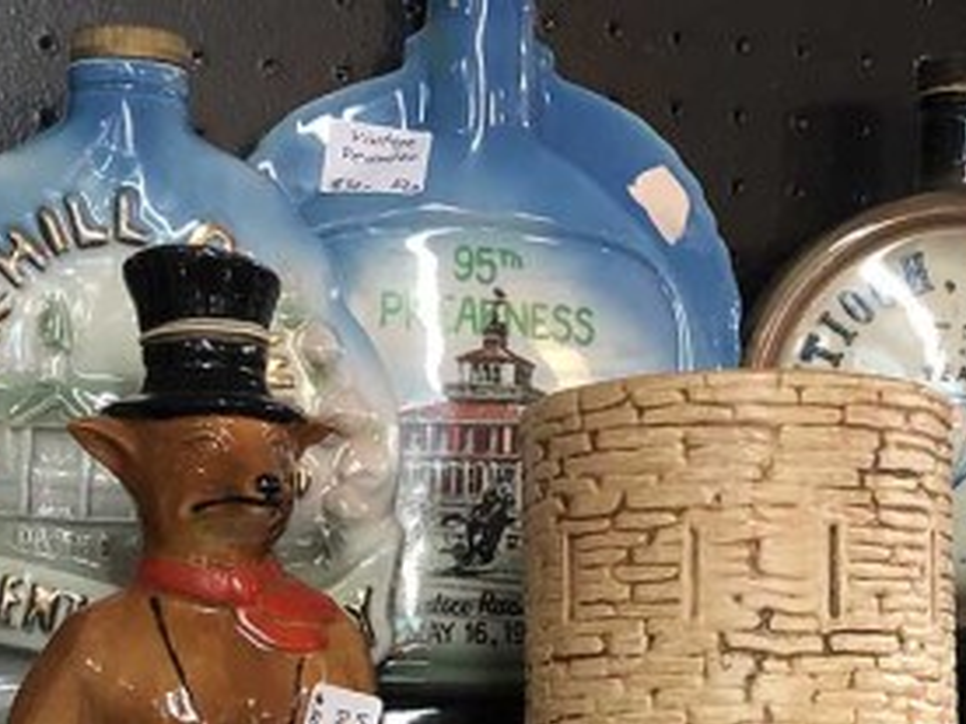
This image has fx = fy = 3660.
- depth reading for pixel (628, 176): 50.4 in
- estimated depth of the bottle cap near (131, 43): 46.2 in
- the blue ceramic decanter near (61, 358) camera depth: 45.1 in
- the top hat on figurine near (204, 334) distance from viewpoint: 40.5 in
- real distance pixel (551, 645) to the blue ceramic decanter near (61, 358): 7.7 in
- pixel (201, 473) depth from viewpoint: 40.5 in
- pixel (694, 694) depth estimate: 40.9 in
